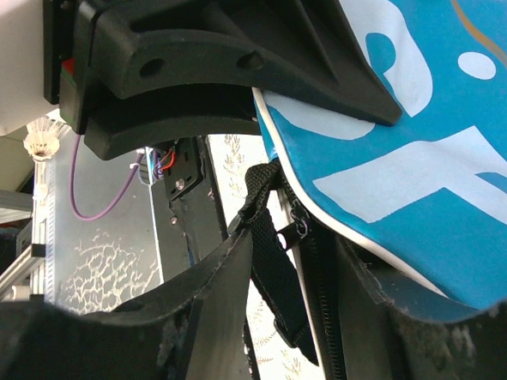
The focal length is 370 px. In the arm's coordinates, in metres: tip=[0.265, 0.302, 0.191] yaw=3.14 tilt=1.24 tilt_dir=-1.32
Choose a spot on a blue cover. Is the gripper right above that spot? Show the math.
Blue cover: pixel (497, 189)
Spot straight below the gripper: (291, 234)
Error right in the picture ≈ 0.070 m
Error up in the picture ≈ 0.015 m
Picture right, in the arm's axes = (cos(yaw), sin(yaw)) = (cos(3.14), sin(3.14)) = (-1.000, 0.002)
Picture up, in the arm's axes = (-sin(yaw), cos(yaw)) = (-0.002, -1.000)
Move = error right · picture right + error up · picture up = 0.070 · (-1.000, 0.002) + 0.015 · (-0.002, -1.000) = (-0.070, -0.015) m
Goal = tip + move = (0.265, 0.302) + (-0.070, -0.015) = (0.195, 0.287) m
Distance to move = √((-0.070)² + (-0.015)²) = 0.072 m
Lined up (within 0.02 m)? 0.072 ≥ 0.02, so no
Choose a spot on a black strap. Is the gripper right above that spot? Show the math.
Black strap: pixel (275, 280)
Spot straight below the gripper: (291, 234)
Error right in the picture ≈ -0.004 m
Error up in the picture ≈ -0.019 m
Picture right, in the arm's axes = (cos(yaw), sin(yaw)) = (cos(3.14), sin(3.14)) = (-1.000, 0.002)
Picture up, in the arm's axes = (-sin(yaw), cos(yaw)) = (-0.002, -1.000)
Move = error right · picture right + error up · picture up = -0.004 · (-1.000, 0.002) + (-0.019) · (-0.002, -1.000) = (0.004, 0.019) m
Goal = tip + move = (0.265, 0.302) + (0.004, 0.019) = (0.269, 0.321) m
Distance to move = √(0.004² + 0.019²) = 0.019 m
Lined up (within 0.02 m)? 0.019 < 0.02, so yes
